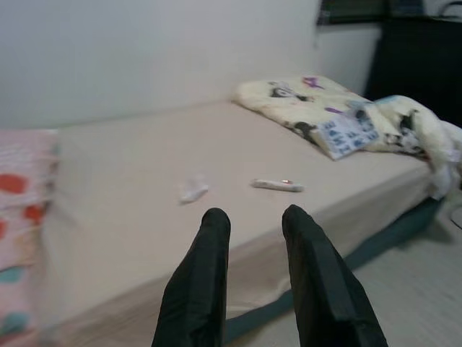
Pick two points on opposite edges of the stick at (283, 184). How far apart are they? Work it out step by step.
Physical span: about 15.6 cm
Edges: (251, 181), (303, 187)
Span in pixels = sqrt((303 - 251)^2 + (187 - 181)^2) = 52 px
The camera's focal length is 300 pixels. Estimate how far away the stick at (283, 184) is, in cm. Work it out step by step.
Depth = focal length * physical span / span in pixels = 300 * 15.6 / 52 = 90.0 cm
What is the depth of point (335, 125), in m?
1.08
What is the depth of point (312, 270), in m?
0.07
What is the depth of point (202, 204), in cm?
81.3
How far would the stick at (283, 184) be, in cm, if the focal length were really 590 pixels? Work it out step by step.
Depth = focal length * physical span / span in pixels = 590 * 15.6 / 52 = 177.0 cm
